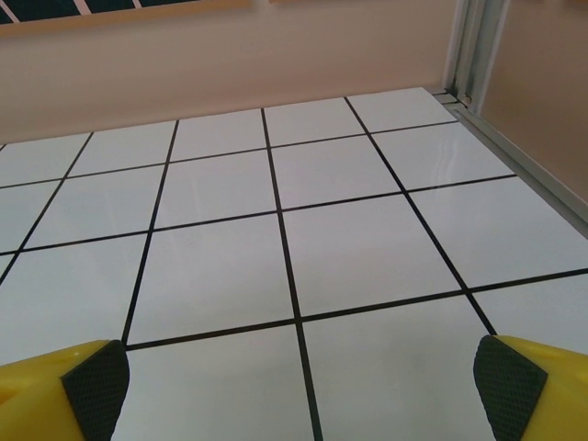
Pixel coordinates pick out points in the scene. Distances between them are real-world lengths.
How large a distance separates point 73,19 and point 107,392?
1.437ft

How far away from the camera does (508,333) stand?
0.190 m

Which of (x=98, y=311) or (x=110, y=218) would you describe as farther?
(x=110, y=218)

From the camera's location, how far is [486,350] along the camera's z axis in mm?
88

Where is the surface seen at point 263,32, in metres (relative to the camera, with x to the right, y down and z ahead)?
(-0.035, -0.221, 0.416)

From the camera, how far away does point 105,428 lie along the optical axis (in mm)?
84

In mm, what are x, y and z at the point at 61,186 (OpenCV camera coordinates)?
(-218, -35, 337)

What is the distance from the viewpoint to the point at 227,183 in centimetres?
31.7

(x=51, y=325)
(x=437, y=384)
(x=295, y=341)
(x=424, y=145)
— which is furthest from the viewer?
(x=424, y=145)

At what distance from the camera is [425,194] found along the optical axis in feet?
0.930

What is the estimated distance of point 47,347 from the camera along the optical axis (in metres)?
0.208

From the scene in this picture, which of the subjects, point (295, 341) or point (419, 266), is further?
point (419, 266)

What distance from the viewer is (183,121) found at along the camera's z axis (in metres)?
0.422

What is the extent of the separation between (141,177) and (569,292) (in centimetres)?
33.8

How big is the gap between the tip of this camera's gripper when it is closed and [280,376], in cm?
10.0

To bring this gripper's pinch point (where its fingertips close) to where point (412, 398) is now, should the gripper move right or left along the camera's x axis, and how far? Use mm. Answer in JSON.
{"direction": "right", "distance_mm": 54}

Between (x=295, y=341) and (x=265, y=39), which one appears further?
(x=265, y=39)

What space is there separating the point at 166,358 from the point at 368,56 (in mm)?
412

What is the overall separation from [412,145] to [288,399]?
255mm

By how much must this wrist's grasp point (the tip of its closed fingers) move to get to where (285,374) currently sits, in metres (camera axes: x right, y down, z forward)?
(-0.006, 0.042, 0.091)

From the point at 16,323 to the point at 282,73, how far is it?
1.209 feet

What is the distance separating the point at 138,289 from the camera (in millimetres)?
235

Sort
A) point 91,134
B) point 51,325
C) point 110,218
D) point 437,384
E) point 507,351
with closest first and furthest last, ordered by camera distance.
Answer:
point 507,351, point 437,384, point 51,325, point 110,218, point 91,134

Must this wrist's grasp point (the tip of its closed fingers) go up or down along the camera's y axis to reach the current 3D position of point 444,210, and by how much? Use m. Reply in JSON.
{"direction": "up", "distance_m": 0.044}

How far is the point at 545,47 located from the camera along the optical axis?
1.152 feet

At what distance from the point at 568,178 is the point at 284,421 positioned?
1.061 ft

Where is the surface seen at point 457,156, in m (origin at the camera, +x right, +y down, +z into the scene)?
(0.145, -0.060, 0.320)
